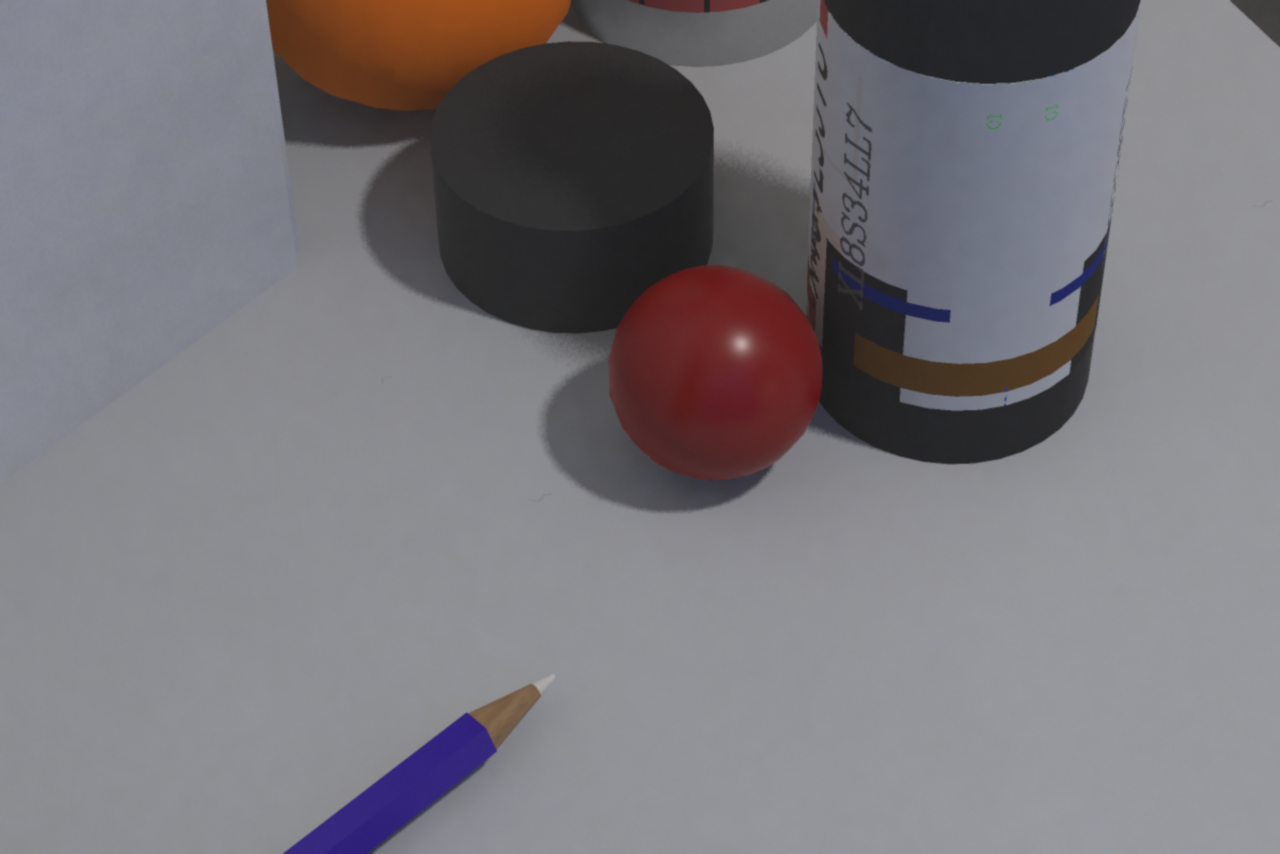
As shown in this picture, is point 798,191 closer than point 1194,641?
No

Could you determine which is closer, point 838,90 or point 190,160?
point 838,90

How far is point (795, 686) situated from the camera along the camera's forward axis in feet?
1.731

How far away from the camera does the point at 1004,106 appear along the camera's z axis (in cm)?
49.8

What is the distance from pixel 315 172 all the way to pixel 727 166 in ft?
0.282

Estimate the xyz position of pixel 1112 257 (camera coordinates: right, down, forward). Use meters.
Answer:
(0.095, -0.034, 0.601)

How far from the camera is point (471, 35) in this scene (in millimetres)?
597

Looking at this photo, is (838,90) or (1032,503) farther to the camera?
(1032,503)

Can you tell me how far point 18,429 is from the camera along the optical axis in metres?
0.559

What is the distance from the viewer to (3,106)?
1.682 feet

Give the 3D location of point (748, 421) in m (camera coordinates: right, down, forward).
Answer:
(0.020, -0.001, 0.536)

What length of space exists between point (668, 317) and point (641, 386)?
1.3cm

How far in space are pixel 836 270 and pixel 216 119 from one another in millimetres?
120

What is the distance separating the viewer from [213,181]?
56.8 centimetres

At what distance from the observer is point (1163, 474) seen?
0.561m

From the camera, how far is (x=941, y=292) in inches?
20.88

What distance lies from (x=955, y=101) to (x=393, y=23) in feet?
0.460
